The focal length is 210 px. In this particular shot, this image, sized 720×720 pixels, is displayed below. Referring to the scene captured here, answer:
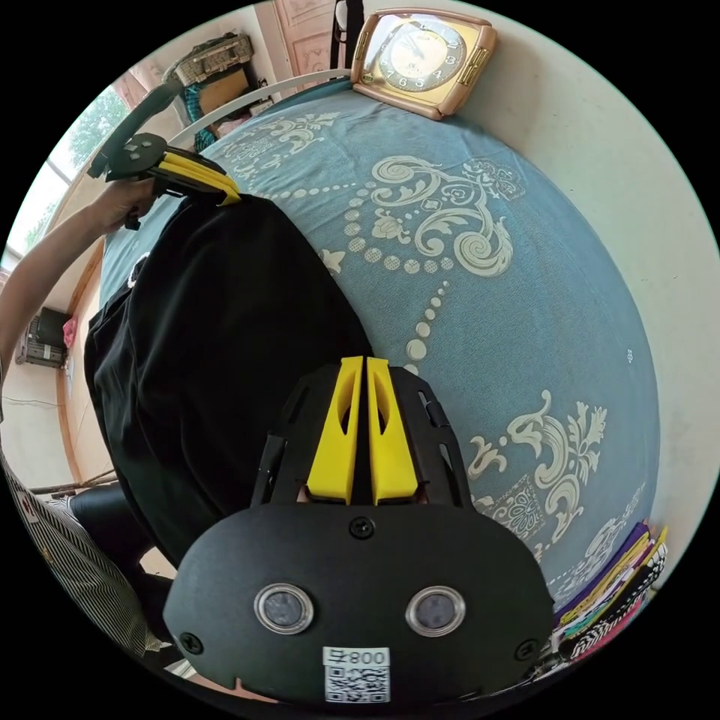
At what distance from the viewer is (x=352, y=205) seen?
0.20 m

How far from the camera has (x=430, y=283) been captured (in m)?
0.19

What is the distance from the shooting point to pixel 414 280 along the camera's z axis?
0.621ft

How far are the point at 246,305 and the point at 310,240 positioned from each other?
97mm

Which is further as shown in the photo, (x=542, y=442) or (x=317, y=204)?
(x=317, y=204)

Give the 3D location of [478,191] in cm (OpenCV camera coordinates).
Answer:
(15.1, -23.0, 19.5)

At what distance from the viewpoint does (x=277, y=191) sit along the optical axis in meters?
0.21

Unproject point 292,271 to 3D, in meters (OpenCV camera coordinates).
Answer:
(-0.070, -0.093, 0.190)

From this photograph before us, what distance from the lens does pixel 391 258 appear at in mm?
193

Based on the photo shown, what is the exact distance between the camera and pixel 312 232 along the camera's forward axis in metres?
0.20

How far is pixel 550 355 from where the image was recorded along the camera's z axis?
17.2cm

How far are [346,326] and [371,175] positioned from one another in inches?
8.40

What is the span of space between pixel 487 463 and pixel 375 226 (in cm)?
26.7

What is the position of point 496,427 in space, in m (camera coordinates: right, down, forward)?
(0.126, 0.058, 0.171)

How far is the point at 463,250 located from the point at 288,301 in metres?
0.19

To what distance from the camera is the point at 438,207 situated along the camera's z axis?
0.20m

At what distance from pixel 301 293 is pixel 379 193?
15.9cm

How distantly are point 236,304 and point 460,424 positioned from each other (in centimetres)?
24.6

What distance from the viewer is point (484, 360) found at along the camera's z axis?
0.18 m
